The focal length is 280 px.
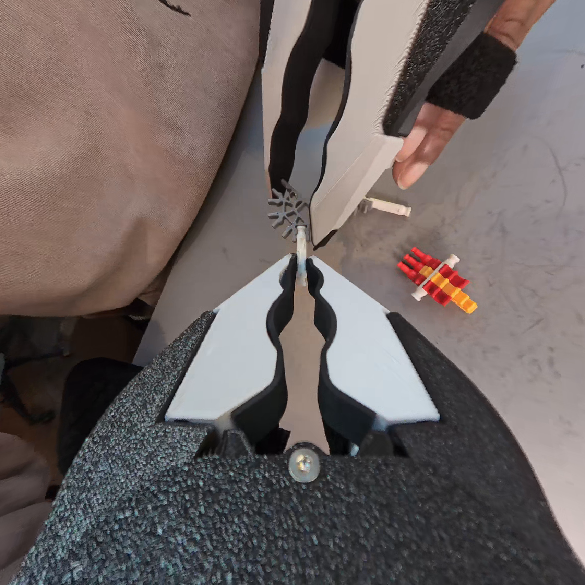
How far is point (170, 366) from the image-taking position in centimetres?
7.8

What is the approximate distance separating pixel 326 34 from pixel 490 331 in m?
0.173

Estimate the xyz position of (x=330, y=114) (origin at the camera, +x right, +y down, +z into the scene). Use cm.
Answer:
(2.2, -9.9, 15.1)

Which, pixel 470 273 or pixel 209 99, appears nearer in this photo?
pixel 470 273

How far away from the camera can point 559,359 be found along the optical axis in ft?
0.482

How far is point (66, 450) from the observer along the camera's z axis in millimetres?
294

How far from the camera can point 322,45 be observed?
0.371ft

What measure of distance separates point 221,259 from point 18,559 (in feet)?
0.717

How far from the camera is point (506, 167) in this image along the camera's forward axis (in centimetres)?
15.9

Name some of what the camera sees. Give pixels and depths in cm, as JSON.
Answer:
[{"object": "white rod", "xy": [300, 243], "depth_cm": 14.9}, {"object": "grey snowflake connector", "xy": [286, 212], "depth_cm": 15.1}, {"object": "counter", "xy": [509, 368], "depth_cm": 15.6}]

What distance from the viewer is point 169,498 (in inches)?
1.93

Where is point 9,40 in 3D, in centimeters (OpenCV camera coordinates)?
(-15.0, -13.4, 15.2)

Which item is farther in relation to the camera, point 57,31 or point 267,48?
point 57,31

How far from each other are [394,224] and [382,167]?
0.084 m

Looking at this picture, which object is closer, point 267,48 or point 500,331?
point 267,48

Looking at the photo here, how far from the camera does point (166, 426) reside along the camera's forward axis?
6.4cm

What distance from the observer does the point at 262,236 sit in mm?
229

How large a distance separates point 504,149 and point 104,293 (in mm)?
321
